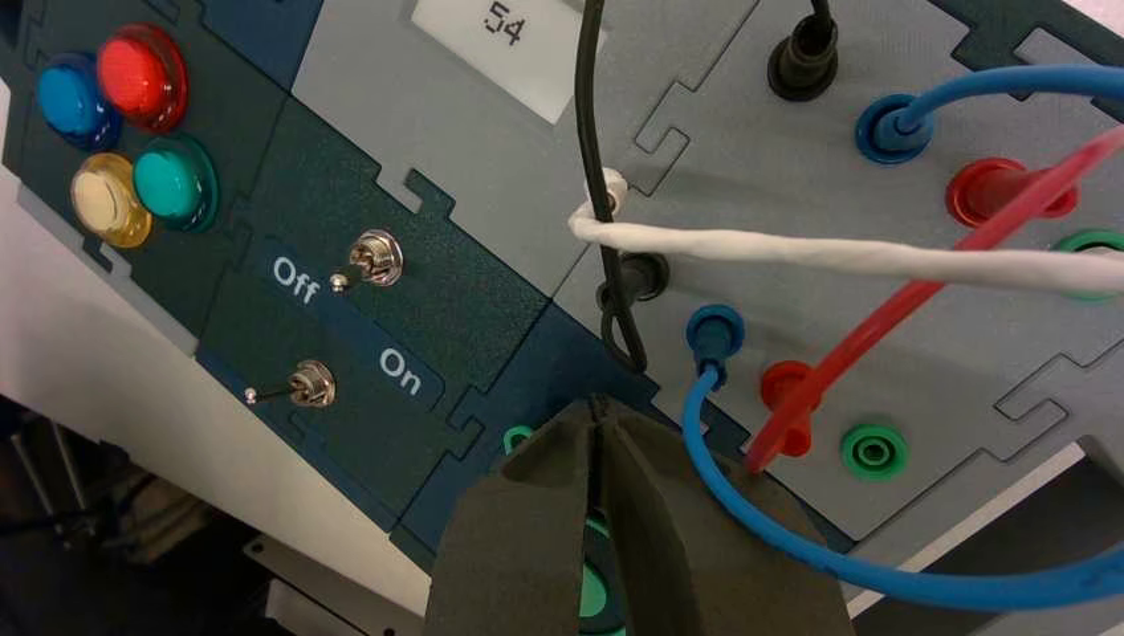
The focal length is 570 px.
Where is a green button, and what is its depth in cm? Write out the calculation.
Location: (166, 179)
Endpoints: (168, 150), (168, 220)
Size in the image = 220 - 150 = 70 px
Real size ~ 2.2 cm
Distance = focal length * real size / size in the image = 570 * 2.2 / 70 = 17.9 cm
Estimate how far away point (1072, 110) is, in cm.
10.6
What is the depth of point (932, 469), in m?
0.130
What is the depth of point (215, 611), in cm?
41.5
